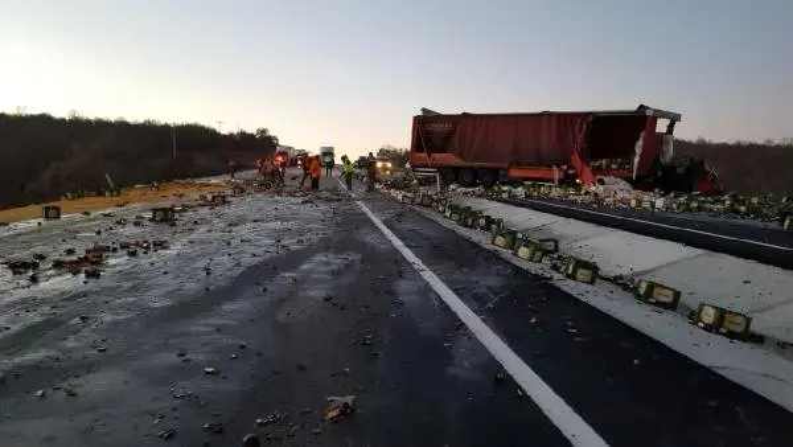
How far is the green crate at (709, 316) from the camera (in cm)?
612.1
